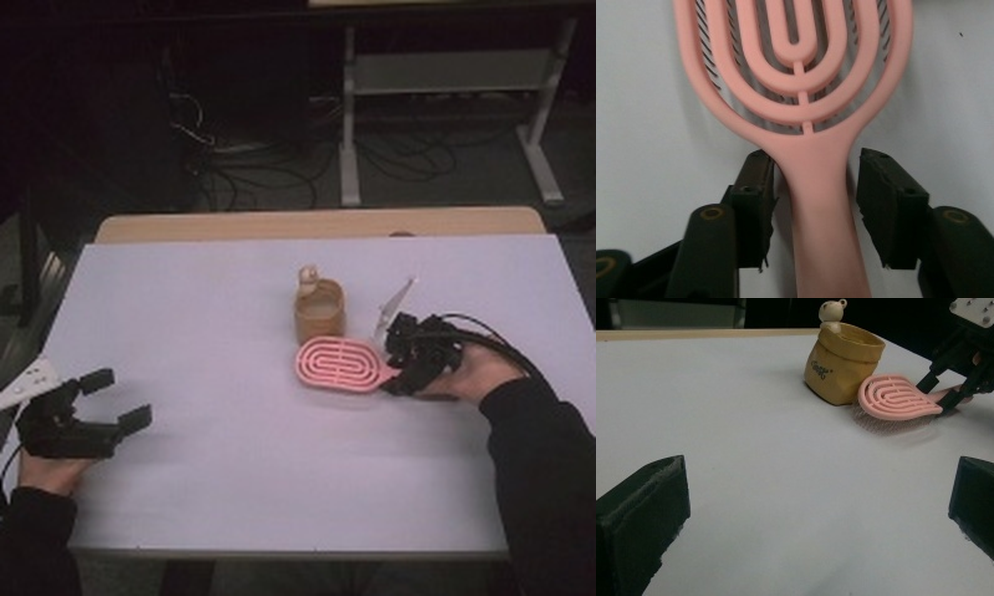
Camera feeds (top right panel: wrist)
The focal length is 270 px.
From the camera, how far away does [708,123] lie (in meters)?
0.114

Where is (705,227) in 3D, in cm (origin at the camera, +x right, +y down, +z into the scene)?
(-2.0, 1.8, 6.0)

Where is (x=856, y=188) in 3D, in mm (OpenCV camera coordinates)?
(22, 14, 99)

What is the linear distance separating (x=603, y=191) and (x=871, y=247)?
112mm

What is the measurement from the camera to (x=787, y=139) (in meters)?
0.080

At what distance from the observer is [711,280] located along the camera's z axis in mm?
47

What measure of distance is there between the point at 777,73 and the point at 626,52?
0.080 m

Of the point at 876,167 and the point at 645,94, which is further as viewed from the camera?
the point at 645,94

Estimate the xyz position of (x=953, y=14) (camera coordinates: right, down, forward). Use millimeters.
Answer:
(75, -64, 128)

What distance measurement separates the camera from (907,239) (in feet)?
0.228

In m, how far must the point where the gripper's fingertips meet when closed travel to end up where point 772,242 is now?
0.036

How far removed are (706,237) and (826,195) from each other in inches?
1.40

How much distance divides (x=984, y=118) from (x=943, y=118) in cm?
2.0

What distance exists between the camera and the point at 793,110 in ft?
0.256

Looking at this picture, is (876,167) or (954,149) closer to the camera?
(876,167)

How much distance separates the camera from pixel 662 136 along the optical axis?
11.3cm

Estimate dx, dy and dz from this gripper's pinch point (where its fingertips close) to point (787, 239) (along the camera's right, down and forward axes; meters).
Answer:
(-0.010, 0.032, 0.000)

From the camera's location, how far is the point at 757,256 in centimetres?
6.9

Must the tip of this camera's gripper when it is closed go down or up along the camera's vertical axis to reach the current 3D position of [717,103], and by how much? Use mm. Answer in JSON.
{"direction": "up", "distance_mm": 22}

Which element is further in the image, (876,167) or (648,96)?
(648,96)

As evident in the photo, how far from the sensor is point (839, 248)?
7.5 cm

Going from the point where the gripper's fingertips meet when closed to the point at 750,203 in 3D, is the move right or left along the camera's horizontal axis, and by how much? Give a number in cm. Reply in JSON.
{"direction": "left", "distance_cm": 1.8}

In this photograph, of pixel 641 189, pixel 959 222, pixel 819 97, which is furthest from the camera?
pixel 641 189

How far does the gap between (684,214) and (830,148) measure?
0.226 ft

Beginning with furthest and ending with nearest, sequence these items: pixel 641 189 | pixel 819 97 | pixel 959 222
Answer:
pixel 641 189 → pixel 819 97 → pixel 959 222

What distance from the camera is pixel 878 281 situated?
0.369ft

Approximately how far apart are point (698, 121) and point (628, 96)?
0.032 metres
